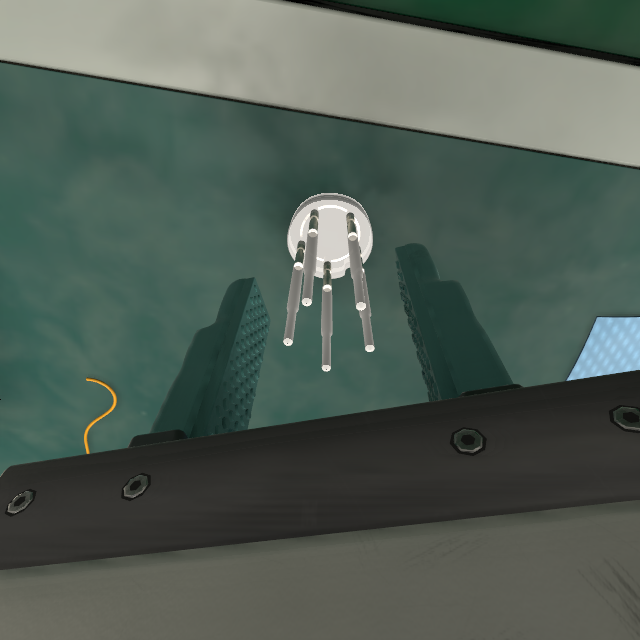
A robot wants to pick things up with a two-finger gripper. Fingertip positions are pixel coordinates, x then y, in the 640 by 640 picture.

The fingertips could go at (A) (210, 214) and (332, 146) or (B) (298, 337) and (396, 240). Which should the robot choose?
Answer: B

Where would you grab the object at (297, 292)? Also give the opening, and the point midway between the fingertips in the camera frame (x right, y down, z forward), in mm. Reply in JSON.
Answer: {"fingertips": [[258, 283], [389, 282]], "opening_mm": 47, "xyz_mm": [1, -13, 150]}

